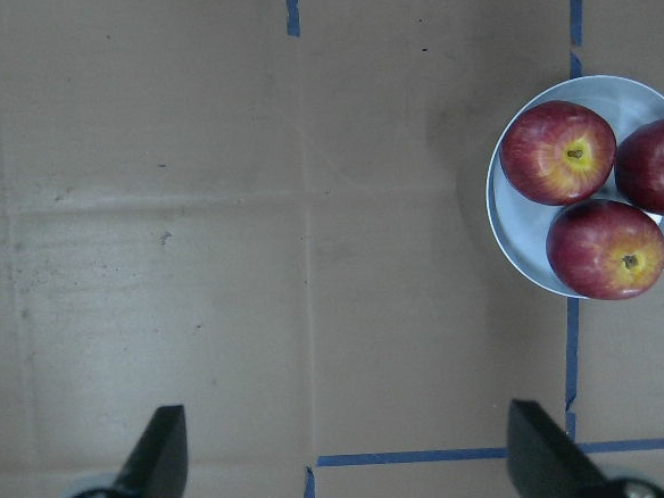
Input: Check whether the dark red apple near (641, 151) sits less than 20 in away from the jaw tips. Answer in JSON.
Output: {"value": true}
